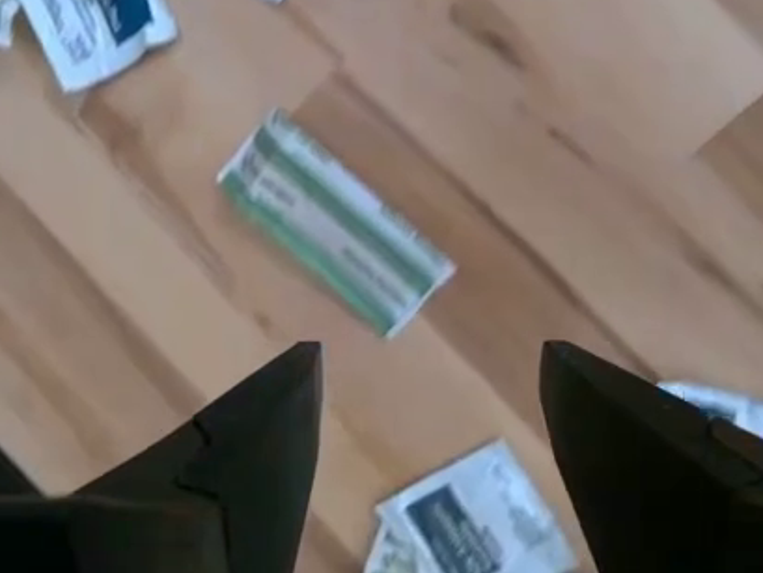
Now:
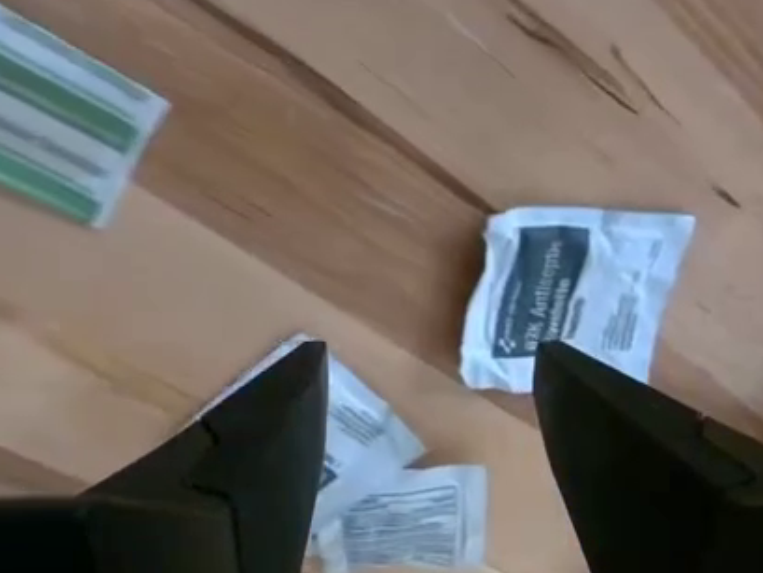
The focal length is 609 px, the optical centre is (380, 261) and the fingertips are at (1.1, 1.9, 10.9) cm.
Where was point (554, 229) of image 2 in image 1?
[708, 402]
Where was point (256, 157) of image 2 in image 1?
[501, 313]
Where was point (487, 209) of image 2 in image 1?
[656, 378]
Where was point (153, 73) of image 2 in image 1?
[452, 251]
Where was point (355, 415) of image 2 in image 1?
[526, 519]
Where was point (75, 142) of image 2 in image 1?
[395, 283]
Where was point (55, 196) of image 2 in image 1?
[373, 314]
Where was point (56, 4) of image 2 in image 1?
[412, 206]
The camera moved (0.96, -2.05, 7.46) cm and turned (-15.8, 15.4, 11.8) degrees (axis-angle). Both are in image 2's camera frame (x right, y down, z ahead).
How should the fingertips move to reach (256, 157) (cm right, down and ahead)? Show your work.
Match in image 1: (501, 313)
Lens distortion: small
Without the rotation = (501, 313) rotated by (15.8, -15.4, -11.8) degrees = (327, 135)
Parallax in x = 327 - 256 = 71 px
Pixels from centre = 327 - 380 = -53 px
Depth = (focal length * move right - pixels from centre * move ahead) / parallax = (609 * 0.96 - (-53) * 7.46) / 71 = (584.64 - (-395.38)) / 71 = 980.02 / 71 = 13.8 cm
Right of the camera = (x - centre x) * depth / focal length = (256 - 380) * 13.8 / 609 = -2.8 cm
Down from the camera = (y - centre y) * depth / focal length = (157 - 261) * 13.8 / 609 = -2.4 cm
Offset = (right, down, depth) - fingertips = (-2.8, -2.4, 13.8) - (1.1, 1.9, 10.9) = (-3.9, -4.3, 2.9) cm
Would closing now pinch that exact spot? no
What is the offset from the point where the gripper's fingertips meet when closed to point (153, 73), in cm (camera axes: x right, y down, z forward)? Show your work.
Match in image 1: (452, 251)
Lens distortion: small
Without the rotation = (452, 251) rotated by (15.8, -15.4, -11.8) degrees = (265, 79)
Parallax in x = 265 - 153 = 112 px
Pixels from centre = 265 - 380 = -115 px
Depth = (focal length * move right - pixels from centre * move ahead) / parallax = (609 * 0.96 - (-115) * 7.46) / 112 = (584.64 - (-857.9)) / 112 = 1442.54 / 112 = 12.9 cm
Right of the camera = (x - centre x) * depth / focal length = (153 - 380) * 12.9 / 609 = -4.8 cm
Down from the camera = (y - centre y) * depth / focal length = (73 - 261) * 12.9 / 609 = -4.0 cm
Offset = (right, down, depth) - fingertips = (-4.8, -4.0, 12.9) - (1.1, 1.9, 10.9) = (-5.9, -5.9, 2.0) cm
Would closing now pinch that exact spot? no
